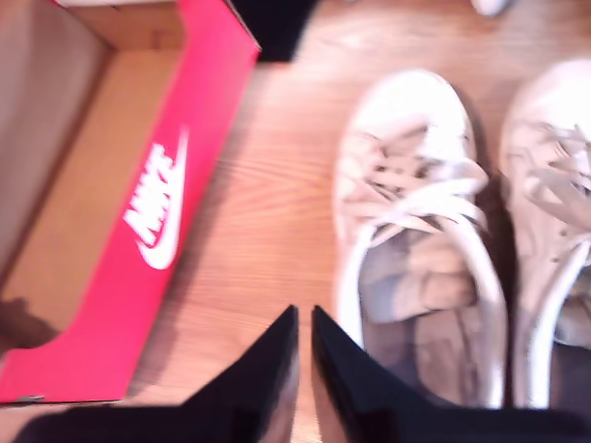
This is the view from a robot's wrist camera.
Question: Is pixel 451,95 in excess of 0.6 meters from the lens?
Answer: no

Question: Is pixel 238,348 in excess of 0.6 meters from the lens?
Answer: no

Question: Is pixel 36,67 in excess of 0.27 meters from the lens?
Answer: yes

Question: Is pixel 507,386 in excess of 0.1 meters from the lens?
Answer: yes

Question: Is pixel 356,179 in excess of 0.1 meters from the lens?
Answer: yes

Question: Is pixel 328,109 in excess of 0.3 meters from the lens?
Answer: yes

